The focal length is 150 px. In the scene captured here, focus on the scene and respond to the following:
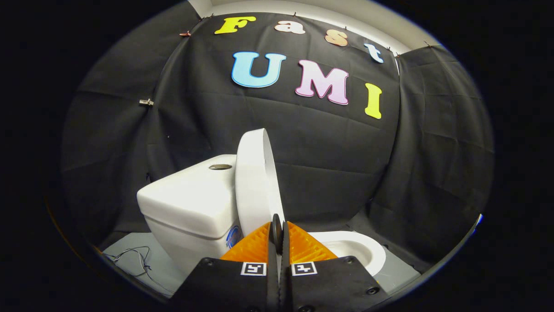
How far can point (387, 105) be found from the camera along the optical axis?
89.4cm

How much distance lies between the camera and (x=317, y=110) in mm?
819

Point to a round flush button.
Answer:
[220,166]

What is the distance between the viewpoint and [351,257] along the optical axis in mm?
62

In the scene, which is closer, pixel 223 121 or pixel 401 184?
pixel 223 121

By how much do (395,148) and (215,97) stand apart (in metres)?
1.361

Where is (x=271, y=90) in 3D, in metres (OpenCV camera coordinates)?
(-0.031, -0.421, 0.769)

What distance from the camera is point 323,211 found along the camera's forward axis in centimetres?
97.0

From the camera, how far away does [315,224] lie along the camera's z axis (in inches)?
39.95

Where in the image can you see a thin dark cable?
(145, 266)

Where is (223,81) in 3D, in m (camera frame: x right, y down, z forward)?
(-0.303, -0.488, 0.717)

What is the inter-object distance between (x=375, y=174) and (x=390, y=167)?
0.186m

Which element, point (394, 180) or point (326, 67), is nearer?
point (326, 67)

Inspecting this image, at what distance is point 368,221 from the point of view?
3.302ft

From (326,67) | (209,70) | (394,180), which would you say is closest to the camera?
(209,70)

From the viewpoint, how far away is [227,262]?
64 millimetres

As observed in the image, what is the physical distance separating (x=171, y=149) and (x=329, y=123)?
973 mm

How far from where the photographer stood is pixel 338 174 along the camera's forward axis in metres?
0.906

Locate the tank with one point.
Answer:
(189, 201)

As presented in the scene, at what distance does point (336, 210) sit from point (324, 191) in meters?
0.247
